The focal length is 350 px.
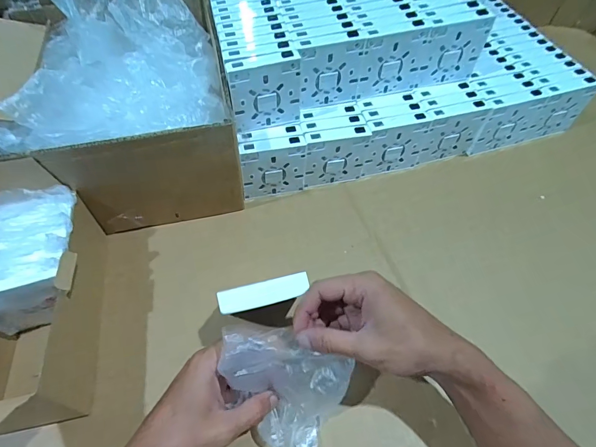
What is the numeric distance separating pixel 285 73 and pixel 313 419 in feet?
1.199

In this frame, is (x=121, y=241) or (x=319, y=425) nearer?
(x=319, y=425)

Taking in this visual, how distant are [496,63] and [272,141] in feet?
1.237

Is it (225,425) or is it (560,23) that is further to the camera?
(560,23)

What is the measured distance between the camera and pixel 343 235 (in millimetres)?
476

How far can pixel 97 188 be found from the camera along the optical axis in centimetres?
38.3

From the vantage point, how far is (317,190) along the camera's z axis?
0.518 meters

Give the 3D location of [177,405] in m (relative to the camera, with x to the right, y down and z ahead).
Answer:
(-0.094, 0.142, 0.269)

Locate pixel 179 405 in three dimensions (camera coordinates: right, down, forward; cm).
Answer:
(-9.3, 14.2, 26.8)

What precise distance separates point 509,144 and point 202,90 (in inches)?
18.42

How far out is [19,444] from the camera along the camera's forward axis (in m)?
0.311

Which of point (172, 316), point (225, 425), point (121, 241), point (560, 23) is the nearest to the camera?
point (225, 425)

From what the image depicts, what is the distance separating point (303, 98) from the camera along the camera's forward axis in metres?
0.474

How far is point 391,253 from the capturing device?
0.462 m

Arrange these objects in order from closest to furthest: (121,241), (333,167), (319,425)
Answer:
1. (319,425)
2. (121,241)
3. (333,167)

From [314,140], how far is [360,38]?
13.0 centimetres

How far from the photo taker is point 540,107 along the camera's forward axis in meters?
0.532

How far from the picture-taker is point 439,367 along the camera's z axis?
0.902 ft

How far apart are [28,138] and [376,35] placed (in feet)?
1.328

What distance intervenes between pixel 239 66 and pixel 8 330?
14.80 inches

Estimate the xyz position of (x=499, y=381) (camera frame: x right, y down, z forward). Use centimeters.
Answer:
(14.8, 11.7, 27.5)

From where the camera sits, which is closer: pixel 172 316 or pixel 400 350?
pixel 400 350

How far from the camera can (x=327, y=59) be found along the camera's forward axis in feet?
1.434
